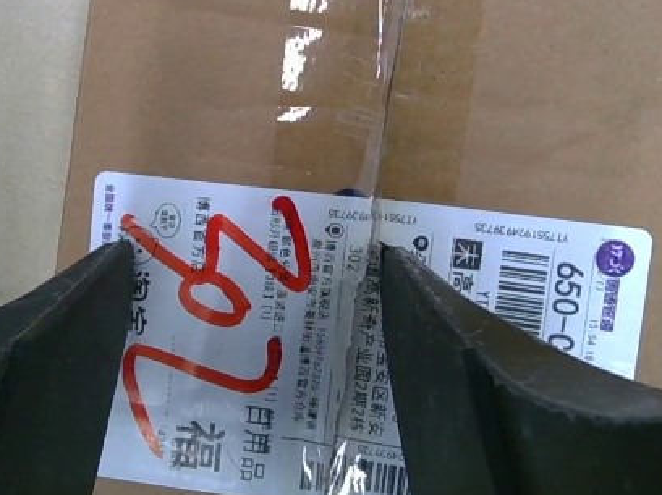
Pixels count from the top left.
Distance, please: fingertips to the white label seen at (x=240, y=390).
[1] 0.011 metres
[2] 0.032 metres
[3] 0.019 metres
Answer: 2
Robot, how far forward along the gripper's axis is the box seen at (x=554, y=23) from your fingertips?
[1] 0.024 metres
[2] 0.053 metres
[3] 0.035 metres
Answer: 3
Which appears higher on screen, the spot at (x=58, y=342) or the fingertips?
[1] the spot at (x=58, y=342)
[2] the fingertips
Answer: 2
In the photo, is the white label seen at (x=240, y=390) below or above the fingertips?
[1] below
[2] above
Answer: 1
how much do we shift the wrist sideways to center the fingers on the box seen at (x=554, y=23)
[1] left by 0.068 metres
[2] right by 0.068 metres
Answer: 2
